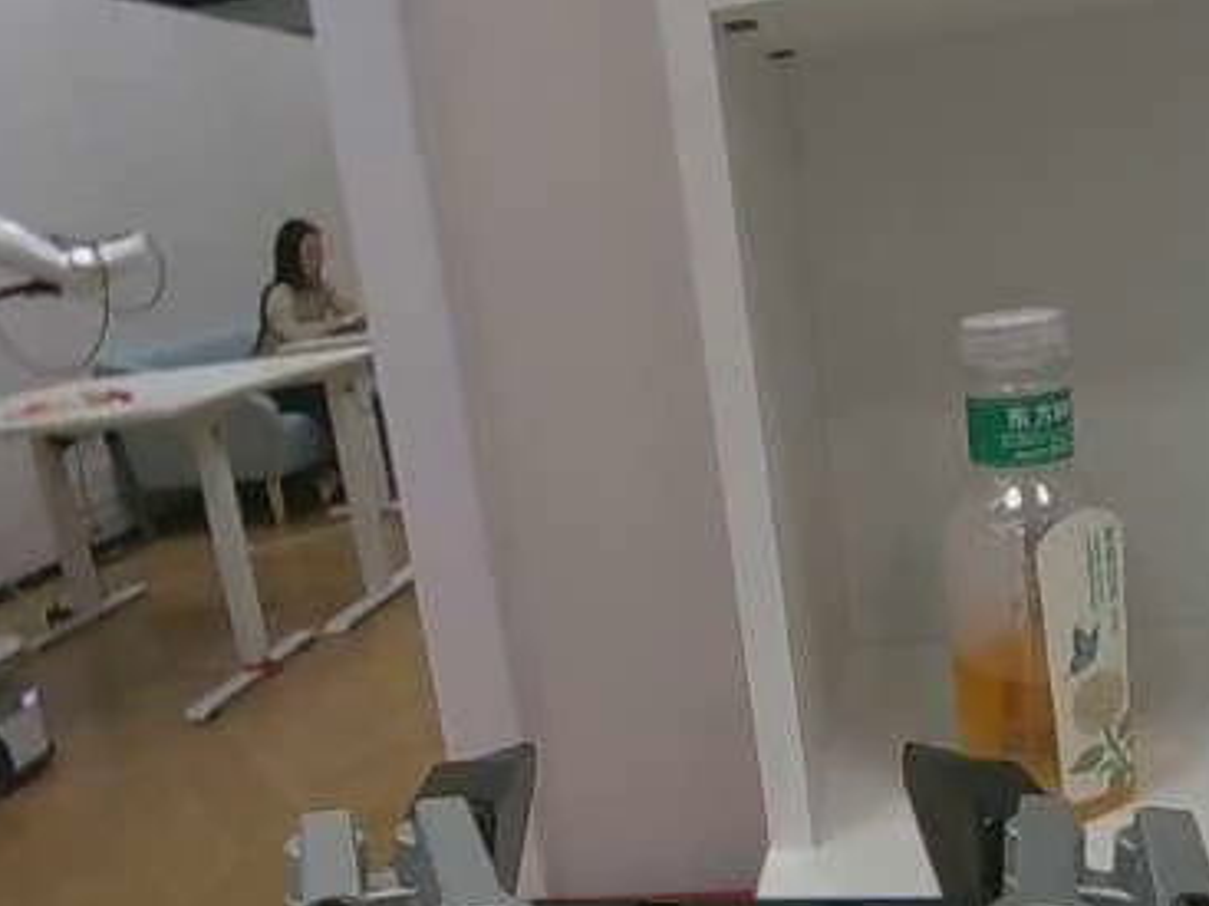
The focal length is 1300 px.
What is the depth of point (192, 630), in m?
3.795
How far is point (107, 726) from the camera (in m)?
3.094
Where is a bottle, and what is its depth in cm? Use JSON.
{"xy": [1036, 604], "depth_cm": 49.5}
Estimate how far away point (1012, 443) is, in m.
0.498
